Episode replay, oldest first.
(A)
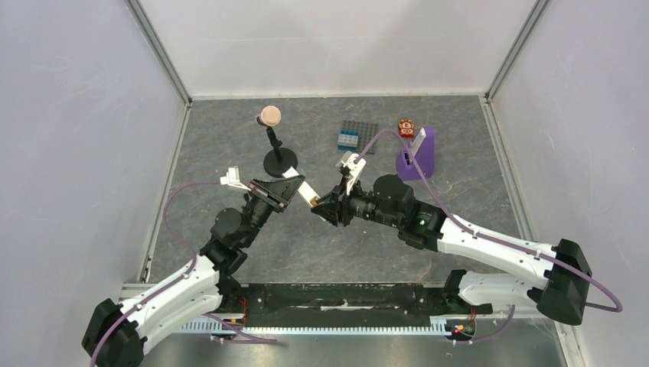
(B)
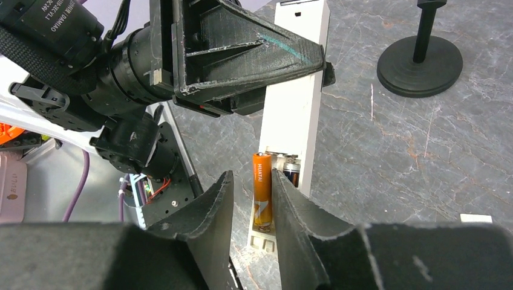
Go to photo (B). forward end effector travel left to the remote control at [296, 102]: 32 mm.
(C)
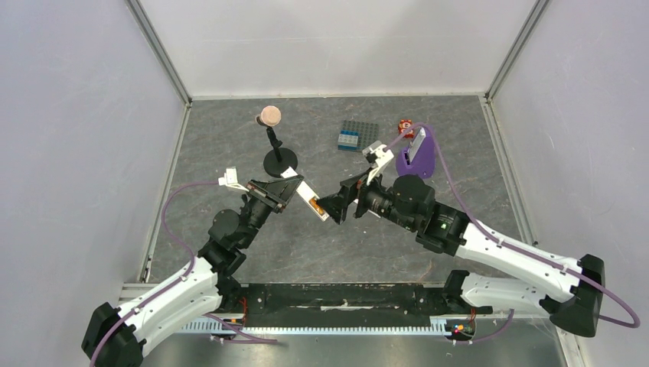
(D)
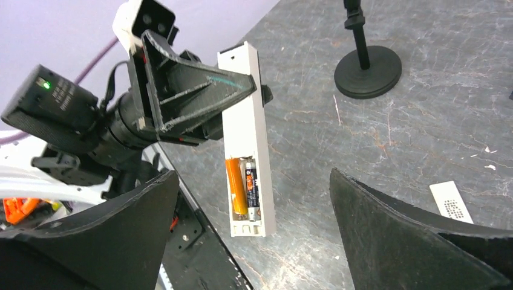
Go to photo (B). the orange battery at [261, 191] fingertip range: 10 mm.
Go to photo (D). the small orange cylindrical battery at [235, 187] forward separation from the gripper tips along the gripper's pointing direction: 18 mm.
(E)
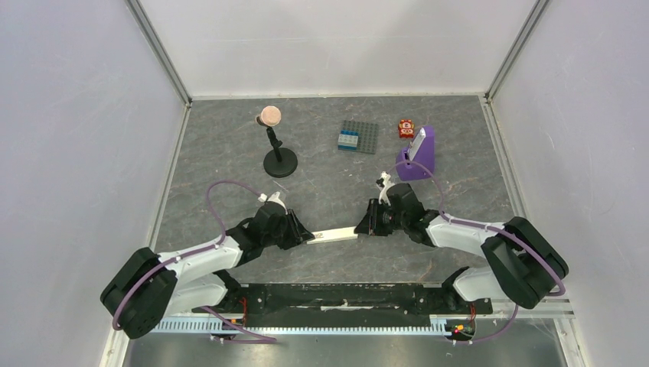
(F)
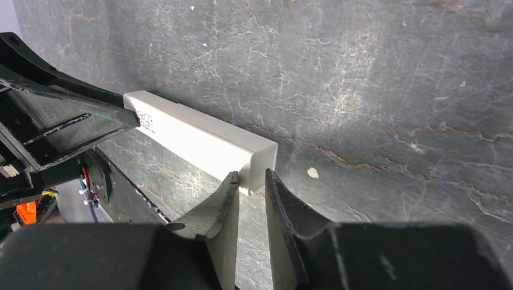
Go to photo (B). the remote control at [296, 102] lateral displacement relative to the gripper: Right: 25 mm.
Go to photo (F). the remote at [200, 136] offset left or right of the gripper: Left: 33 mm.
